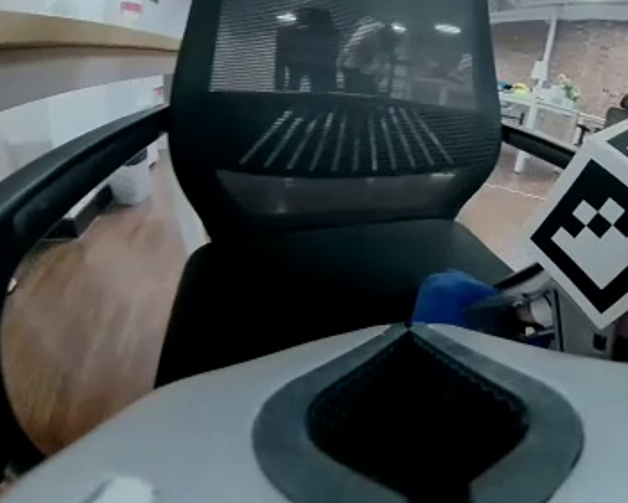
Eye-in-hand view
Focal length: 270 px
closer to camera (the spot at pixel <627, 261> vs the spot at pixel <542, 182>)	the spot at pixel <627, 261>
the spot at pixel <218, 38> depth from viewpoint	11.3 inches
estimated depth of the spot at pixel <551, 69>	108.0 inches
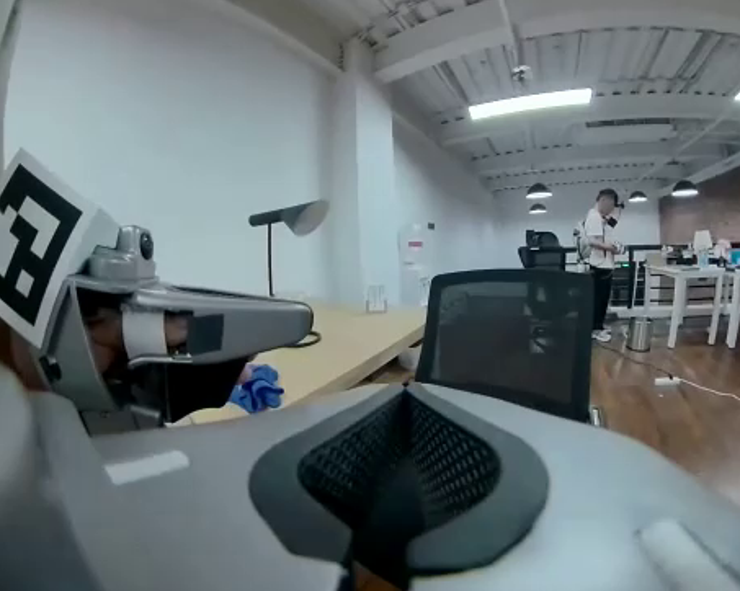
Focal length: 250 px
closer to camera (the spot at pixel <517, 190> vs the spot at pixel <231, 164>)	the spot at pixel <231, 164>
the spot at pixel <263, 229> depth from viewpoint	58.2 inches
estimated depth of the spot at pixel <598, 356>	65.4 inches
